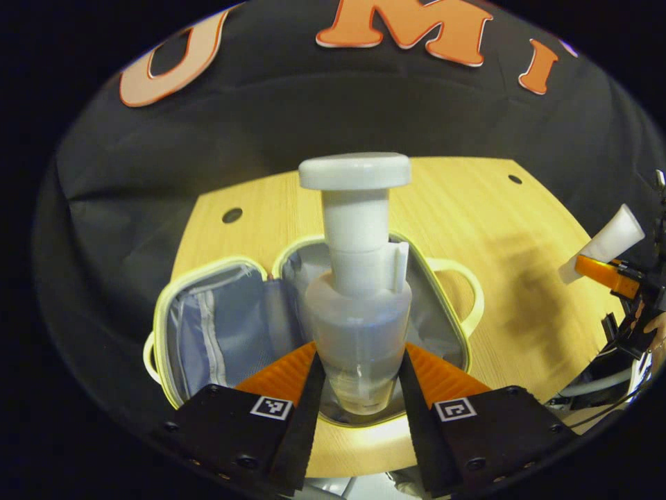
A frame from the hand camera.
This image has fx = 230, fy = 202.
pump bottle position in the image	(x=355, y=278)
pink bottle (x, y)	not in the image
